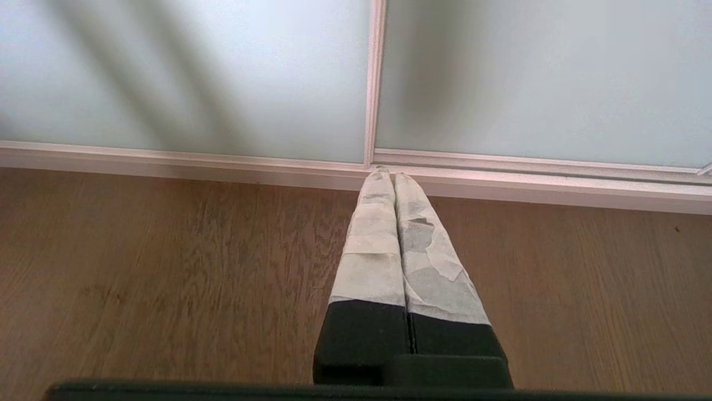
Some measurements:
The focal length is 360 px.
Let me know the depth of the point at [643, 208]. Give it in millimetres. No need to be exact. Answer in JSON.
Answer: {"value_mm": 827}
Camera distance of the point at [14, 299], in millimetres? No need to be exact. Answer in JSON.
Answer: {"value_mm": 693}
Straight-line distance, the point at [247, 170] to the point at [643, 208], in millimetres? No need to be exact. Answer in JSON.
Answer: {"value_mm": 916}
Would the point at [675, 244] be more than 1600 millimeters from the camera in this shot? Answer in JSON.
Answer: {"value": false}
